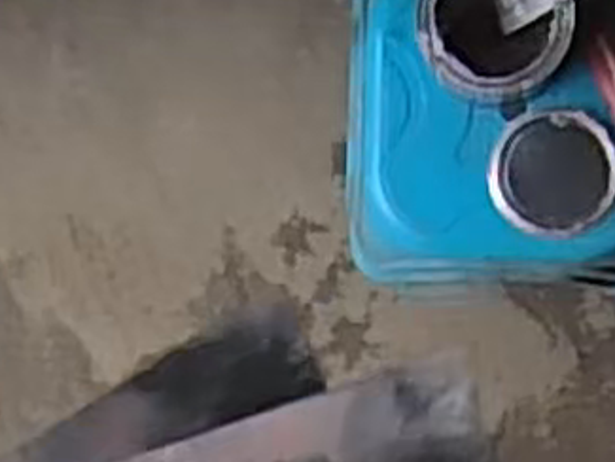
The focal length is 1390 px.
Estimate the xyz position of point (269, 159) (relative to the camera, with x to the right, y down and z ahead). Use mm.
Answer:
(-35, -65, 1284)

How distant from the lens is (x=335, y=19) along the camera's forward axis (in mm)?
1281

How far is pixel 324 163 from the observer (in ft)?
4.175

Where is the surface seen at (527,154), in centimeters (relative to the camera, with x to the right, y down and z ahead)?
(16.4, -5.7, 103.8)

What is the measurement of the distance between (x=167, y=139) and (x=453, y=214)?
13.84 inches

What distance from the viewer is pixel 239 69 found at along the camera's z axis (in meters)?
1.290

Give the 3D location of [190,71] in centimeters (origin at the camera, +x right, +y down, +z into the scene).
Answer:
(-10.8, -14.8, 129.8)

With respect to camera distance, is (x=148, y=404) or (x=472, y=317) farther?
(x=472, y=317)

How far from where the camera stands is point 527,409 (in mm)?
1251

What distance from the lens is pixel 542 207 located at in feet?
3.414

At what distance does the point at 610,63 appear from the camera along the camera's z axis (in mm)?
1018

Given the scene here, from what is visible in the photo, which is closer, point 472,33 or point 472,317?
point 472,33

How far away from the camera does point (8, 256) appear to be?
1321 mm

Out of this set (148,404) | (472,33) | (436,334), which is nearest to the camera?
(148,404)

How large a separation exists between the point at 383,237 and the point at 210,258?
25.9cm

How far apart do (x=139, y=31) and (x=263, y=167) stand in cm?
17.4

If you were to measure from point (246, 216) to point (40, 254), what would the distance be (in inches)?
7.91

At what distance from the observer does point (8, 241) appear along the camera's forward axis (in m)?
1.321

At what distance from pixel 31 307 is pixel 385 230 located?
1.348 feet

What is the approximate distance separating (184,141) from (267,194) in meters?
0.092

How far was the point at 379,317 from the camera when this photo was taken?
1270mm

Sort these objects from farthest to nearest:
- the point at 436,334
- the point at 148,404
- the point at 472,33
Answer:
the point at 436,334, the point at 472,33, the point at 148,404
